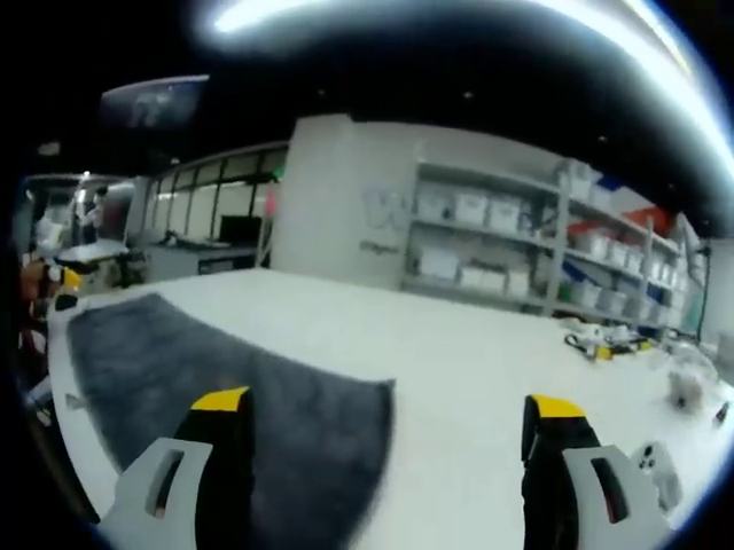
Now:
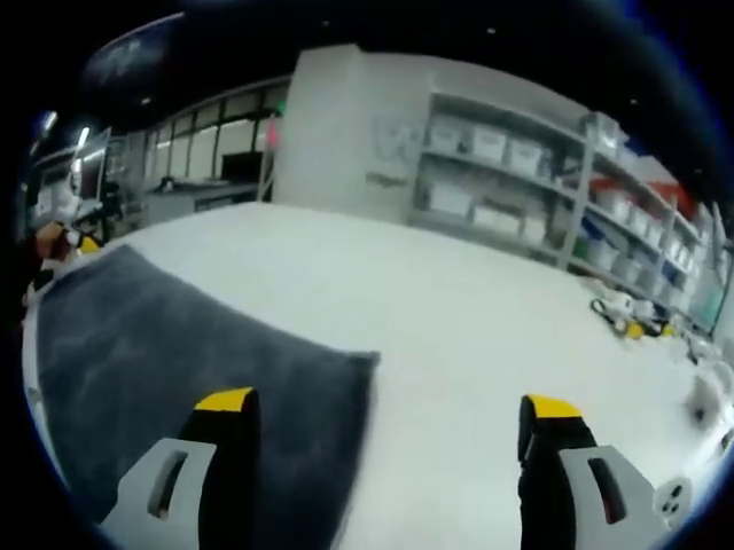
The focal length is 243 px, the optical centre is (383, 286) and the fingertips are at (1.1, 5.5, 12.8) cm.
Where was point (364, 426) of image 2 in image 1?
[387, 438]
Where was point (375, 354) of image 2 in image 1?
[391, 381]
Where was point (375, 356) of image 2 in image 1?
[391, 382]
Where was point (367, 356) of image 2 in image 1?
[385, 383]
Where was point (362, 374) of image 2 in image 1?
[382, 396]
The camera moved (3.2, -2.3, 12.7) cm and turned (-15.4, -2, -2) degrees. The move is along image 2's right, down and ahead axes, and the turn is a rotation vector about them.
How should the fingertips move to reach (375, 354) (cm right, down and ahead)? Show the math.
Same point in image 1: (391, 381)
Lens distortion: too large to triangulate
Depth by eye ≈ 22.3 cm
Right of the camera ≈ -0.7 cm
Down from the camera ≈ 6.4 cm
Offset = (right, down, depth) − fingertips = (-0.7, 6.4, 22.3) − (1.1, 5.5, 12.8) = (-1.8, 0.9, 9.5) cm
Would the fingertips close on that exact spot? no
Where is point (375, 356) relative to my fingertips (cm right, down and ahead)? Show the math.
Same point in image 1: (391, 382)
Lens distortion: too large to triangulate
Depth by eye ≈ 21.8 cm
Right of the camera ≈ -0.7 cm
Down from the camera ≈ 6.5 cm
Offset = (right, down, depth) − fingertips = (-0.7, 6.5, 21.8) − (1.1, 5.5, 12.8) = (-1.8, 1.0, 9.0) cm
Would the fingertips close on that exact spot? no
